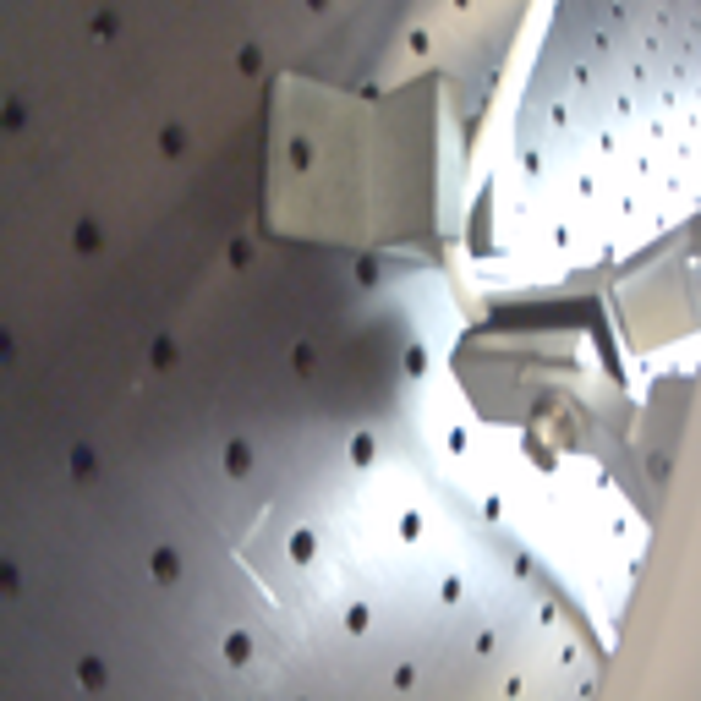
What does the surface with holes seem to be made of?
It seems to be made of metal.

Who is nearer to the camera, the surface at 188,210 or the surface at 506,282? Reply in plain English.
The surface at 188,210, I think.

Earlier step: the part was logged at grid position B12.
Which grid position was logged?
The part was logged at grid position B12.

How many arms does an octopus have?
Eight

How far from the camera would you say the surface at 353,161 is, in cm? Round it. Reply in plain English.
Estimated at 14 centimetres.

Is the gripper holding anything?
No held object is clearly visible in this view.

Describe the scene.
A metal surface with rows of dark holes fills most of the view. A bent grey piece sits near the top, with a pale cable and a metal assembly with a screw to its right. Bright light washes out part of the right side.

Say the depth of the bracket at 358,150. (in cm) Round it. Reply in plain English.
I'd estimate 14 centimetres.

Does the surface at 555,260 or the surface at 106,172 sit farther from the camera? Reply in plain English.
That's the surface at 555,260.

